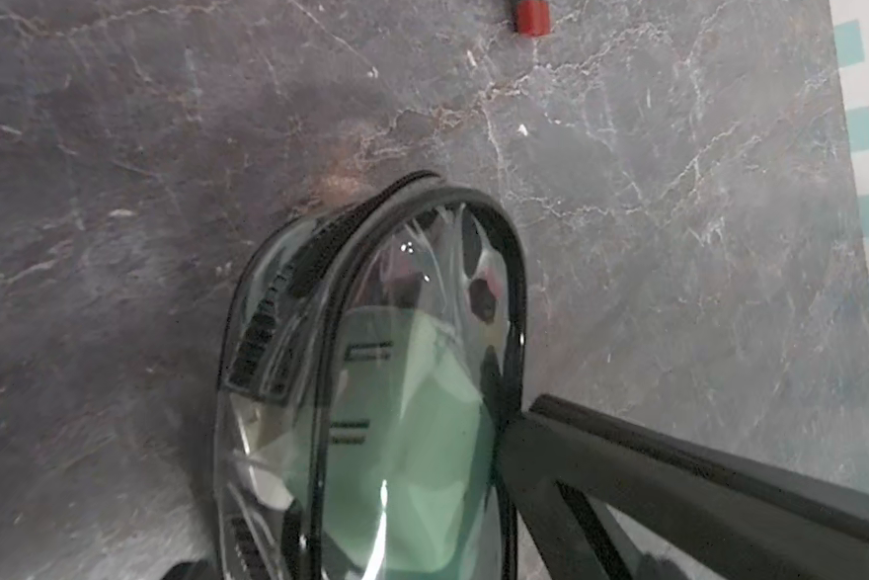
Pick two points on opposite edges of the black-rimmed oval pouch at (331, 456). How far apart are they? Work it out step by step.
Real size: about 5.9 cm
Opposite edges: (216, 452), (492, 462)
Size in pixels = sqrt((492 - 216)^2 + (462 - 452)^2) = 276 px
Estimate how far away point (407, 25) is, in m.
0.19
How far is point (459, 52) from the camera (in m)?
0.21
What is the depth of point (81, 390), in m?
0.13
